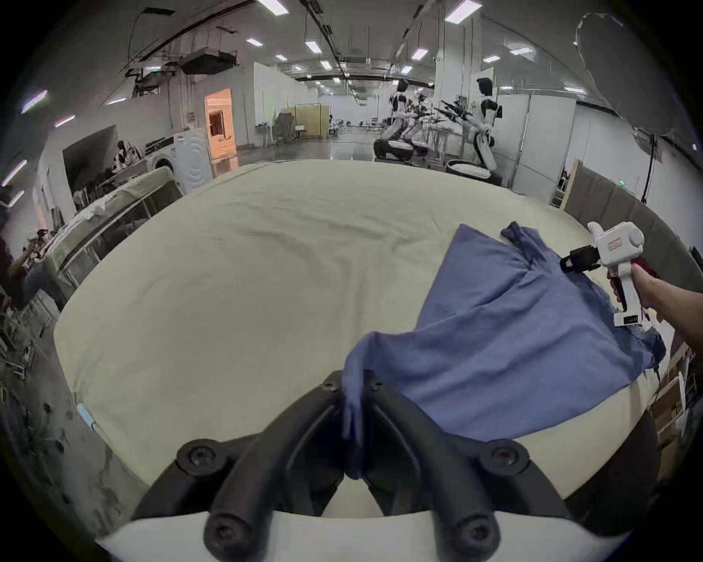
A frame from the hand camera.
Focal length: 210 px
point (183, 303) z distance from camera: 0.219 metres
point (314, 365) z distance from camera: 0.175 metres
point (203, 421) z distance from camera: 0.122 metres
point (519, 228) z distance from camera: 0.351 metres
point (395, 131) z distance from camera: 2.976 metres
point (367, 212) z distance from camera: 0.416 metres
